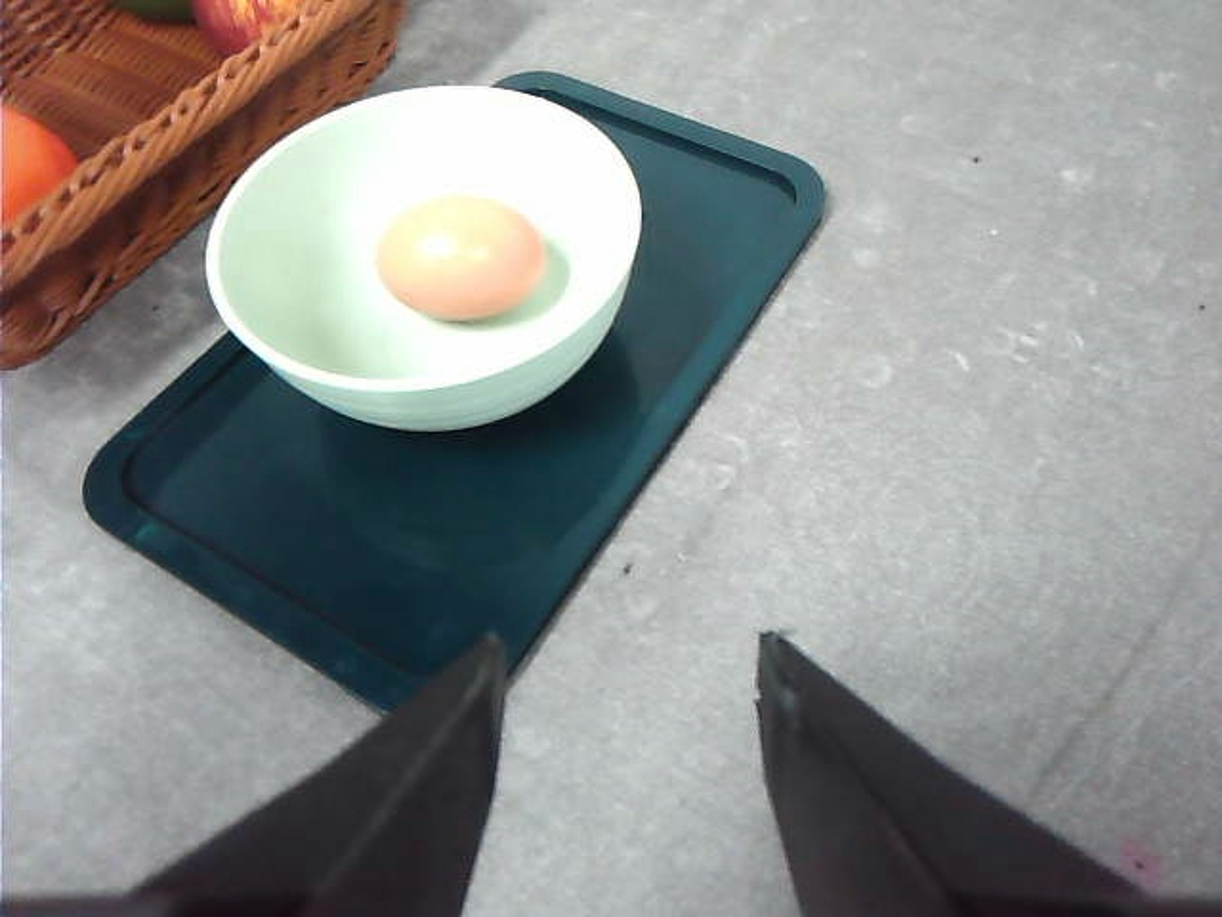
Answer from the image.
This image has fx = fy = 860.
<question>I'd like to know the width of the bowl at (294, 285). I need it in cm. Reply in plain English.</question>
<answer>Edge to edge, the bowl at (294, 285) spans 12.5 cm.</answer>
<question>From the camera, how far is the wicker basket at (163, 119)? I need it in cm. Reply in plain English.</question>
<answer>The wicker basket at (163, 119) sits 29.7 cm from the camera.</answer>
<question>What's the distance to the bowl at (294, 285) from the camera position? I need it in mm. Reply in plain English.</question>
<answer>In camera coordinates, the bowl at (294, 285) has a depth of 284 mm.</answer>
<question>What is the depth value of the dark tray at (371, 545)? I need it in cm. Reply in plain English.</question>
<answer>Seen from the camera, the dark tray at (371, 545) lies at a depth of 27.5 cm.</answer>
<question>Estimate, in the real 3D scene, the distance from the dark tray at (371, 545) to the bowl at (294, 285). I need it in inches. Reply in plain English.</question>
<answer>The Euclidean distance from the dark tray at (371, 545) to the bowl at (294, 285) measures 3.5 in.</answer>
